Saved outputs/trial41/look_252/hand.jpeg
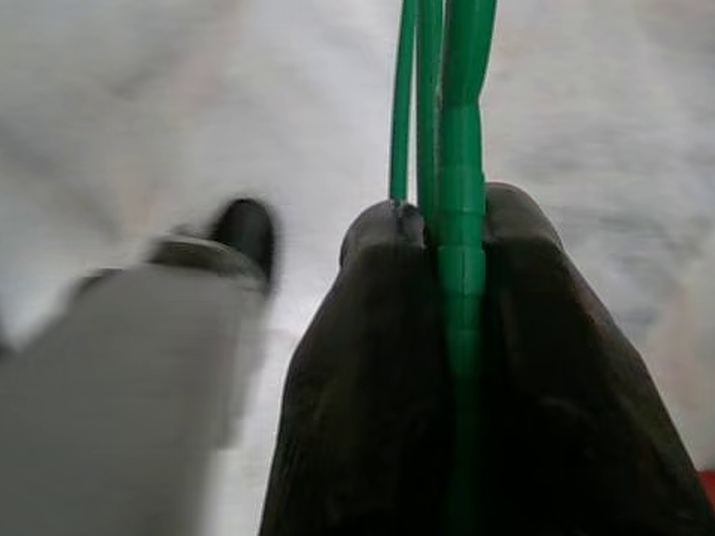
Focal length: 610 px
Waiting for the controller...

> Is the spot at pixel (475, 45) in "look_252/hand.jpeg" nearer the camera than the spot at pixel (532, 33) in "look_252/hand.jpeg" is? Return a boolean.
true
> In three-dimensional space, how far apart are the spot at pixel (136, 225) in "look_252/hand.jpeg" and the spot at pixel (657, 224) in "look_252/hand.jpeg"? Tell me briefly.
Roughly 0.578 meters.
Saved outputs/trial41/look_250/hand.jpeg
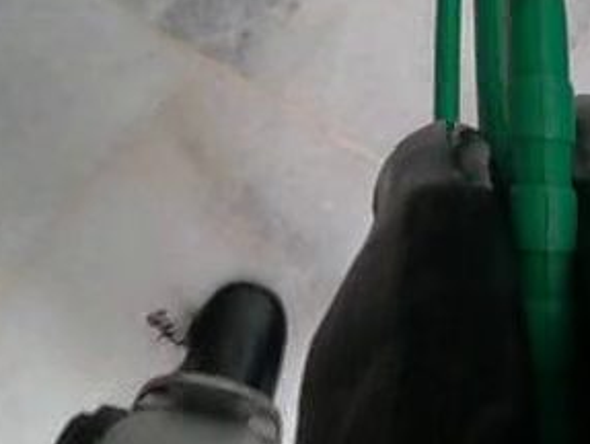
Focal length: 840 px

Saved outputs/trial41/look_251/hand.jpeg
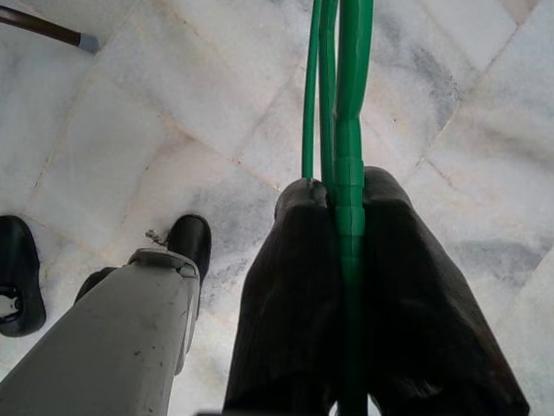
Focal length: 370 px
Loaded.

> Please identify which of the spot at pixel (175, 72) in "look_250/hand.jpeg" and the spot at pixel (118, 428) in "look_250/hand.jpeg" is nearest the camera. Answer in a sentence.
The spot at pixel (118, 428) in "look_250/hand.jpeg" is closest.
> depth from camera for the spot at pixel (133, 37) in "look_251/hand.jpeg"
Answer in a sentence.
That's 0.587 meters.
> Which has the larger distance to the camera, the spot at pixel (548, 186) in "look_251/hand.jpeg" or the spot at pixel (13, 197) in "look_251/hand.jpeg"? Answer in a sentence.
The spot at pixel (548, 186) in "look_251/hand.jpeg" is more distant.
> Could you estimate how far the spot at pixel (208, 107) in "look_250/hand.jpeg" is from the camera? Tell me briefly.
About 0.633 meters from the camera.
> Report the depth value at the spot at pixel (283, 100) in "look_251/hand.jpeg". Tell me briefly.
Estimated at 0.620 meters.
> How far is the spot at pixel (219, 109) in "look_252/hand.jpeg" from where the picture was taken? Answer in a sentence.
The spot at pixel (219, 109) in "look_252/hand.jpeg" sits about 0.591 meters away.
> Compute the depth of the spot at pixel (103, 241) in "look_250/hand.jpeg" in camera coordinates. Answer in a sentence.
The camera is 0.642 meters from the spot at pixel (103, 241) in "look_250/hand.jpeg".
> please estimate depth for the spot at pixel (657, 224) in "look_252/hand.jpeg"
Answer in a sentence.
It's roughly 0.696 meters from the lens.
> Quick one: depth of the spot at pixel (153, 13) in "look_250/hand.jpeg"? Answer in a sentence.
It's about 0.628 meters away.
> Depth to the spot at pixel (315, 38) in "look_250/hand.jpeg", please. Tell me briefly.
Depth: 0.626 meters.
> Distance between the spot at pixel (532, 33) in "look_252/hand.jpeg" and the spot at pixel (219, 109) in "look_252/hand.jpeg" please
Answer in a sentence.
It's about 0.329 meters.
